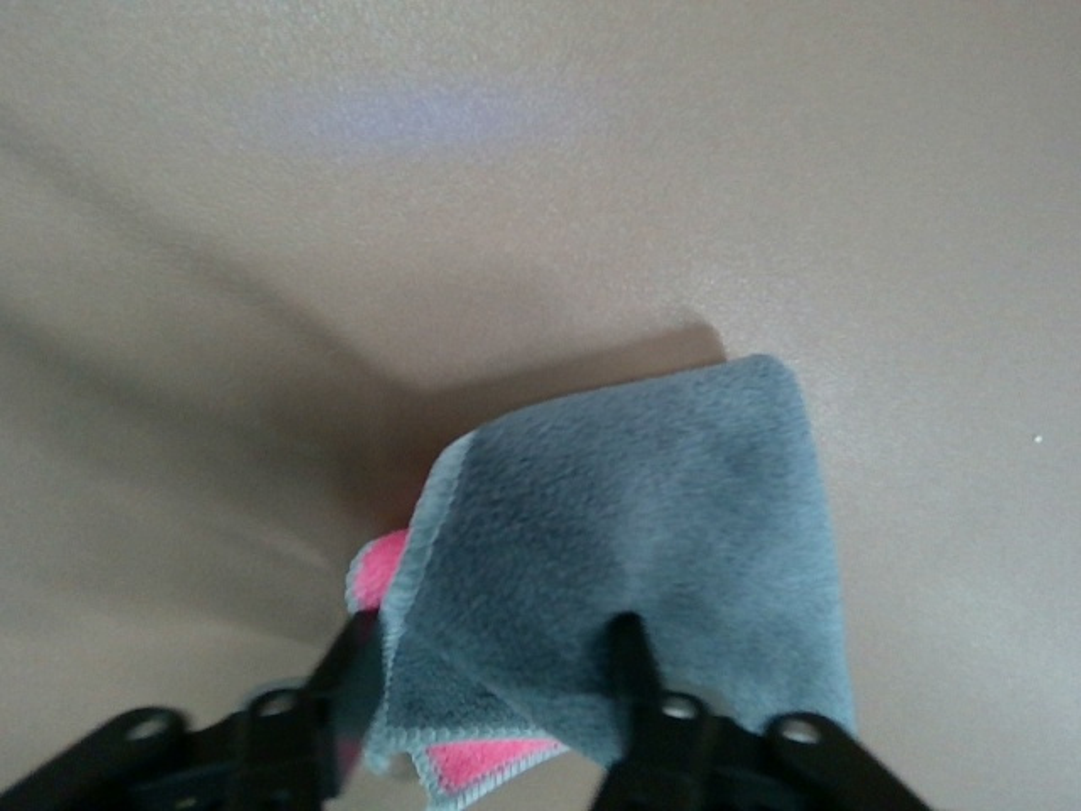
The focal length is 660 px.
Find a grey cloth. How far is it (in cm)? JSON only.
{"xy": [662, 499], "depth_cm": 15.1}
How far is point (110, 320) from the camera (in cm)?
12.4
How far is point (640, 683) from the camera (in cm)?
12.4
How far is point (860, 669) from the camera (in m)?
0.217
